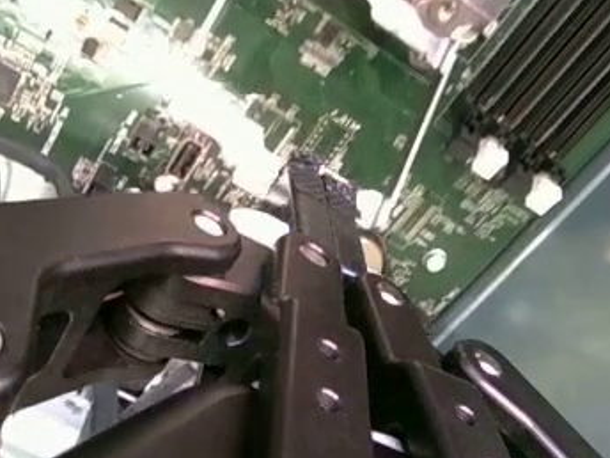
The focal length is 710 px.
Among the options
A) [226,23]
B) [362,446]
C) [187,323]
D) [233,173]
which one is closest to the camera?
[362,446]

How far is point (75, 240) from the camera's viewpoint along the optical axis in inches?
3.60

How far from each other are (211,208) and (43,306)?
42mm

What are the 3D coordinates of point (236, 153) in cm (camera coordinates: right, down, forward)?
(-2.1, -2.3, 21.7)

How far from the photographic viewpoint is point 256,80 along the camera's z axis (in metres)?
0.206

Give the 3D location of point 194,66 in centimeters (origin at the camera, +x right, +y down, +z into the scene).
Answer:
(-3.2, -4.7, 20.3)

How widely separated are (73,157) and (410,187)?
0.346 ft

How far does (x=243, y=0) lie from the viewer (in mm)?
195

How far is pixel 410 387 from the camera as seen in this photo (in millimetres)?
100

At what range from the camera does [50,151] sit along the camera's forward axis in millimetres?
215

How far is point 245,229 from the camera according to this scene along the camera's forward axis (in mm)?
138

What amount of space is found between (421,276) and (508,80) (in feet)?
0.229

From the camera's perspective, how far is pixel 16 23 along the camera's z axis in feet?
0.640

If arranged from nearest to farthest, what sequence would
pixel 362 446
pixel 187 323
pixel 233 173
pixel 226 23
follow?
pixel 362 446, pixel 187 323, pixel 226 23, pixel 233 173

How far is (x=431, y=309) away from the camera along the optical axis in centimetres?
24.7

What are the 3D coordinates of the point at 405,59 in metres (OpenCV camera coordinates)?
(0.028, -0.048, 0.205)

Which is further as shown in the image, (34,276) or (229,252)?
(229,252)

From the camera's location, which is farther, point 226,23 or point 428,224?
point 428,224

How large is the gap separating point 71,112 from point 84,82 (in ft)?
0.035

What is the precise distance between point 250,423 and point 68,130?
15.4cm

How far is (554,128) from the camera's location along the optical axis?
8.36 inches

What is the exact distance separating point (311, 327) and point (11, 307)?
1.60 inches
